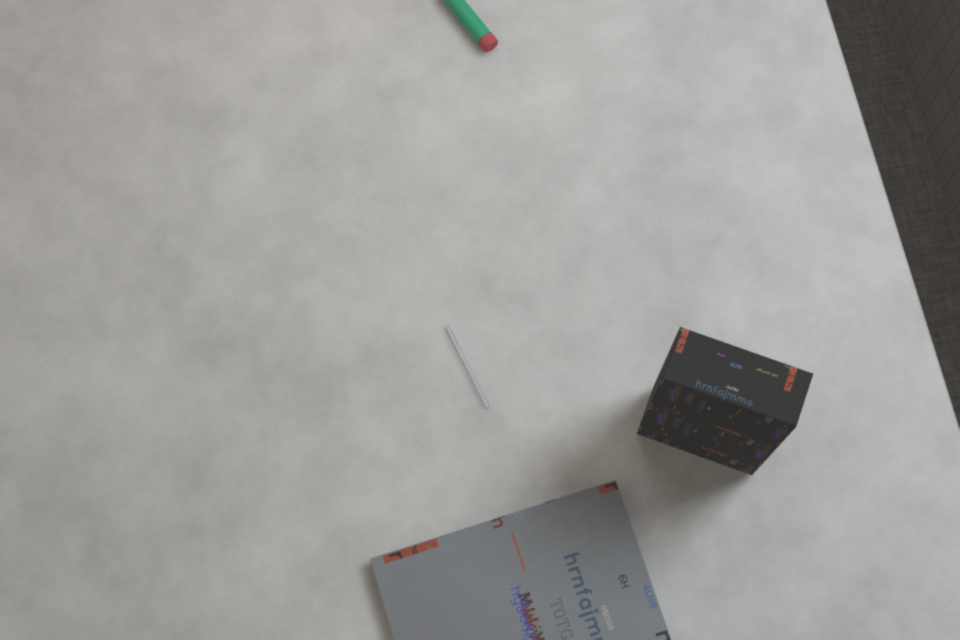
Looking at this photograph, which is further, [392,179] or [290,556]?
[392,179]

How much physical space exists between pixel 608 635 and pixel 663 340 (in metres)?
0.239

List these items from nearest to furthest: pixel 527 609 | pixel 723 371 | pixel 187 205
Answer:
pixel 723 371
pixel 527 609
pixel 187 205

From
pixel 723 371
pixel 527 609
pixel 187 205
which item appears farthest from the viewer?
pixel 187 205

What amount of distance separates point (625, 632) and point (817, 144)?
43.5 cm

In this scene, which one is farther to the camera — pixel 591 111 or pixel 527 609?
pixel 591 111

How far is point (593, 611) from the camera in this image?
121.5cm

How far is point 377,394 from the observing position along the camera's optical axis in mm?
1274

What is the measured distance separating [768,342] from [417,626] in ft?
1.175

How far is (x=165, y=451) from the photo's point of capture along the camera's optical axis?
1262 mm

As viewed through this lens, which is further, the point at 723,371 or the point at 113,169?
the point at 113,169

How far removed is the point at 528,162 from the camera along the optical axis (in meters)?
1.327

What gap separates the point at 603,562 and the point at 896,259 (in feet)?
1.140

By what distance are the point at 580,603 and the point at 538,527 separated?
0.215ft

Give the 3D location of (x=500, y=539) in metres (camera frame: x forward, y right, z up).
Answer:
(1.230, 0.016, -0.168)

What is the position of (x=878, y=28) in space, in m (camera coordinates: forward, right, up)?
(2.163, 0.537, 0.393)

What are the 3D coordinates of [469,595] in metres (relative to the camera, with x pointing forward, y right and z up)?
(1.218, -0.008, -0.209)

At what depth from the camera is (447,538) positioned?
123.0cm

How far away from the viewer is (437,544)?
1.229 m

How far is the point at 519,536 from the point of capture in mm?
1230

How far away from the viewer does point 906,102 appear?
213.4 cm

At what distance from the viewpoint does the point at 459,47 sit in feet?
4.447

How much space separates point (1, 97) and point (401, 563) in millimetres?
518
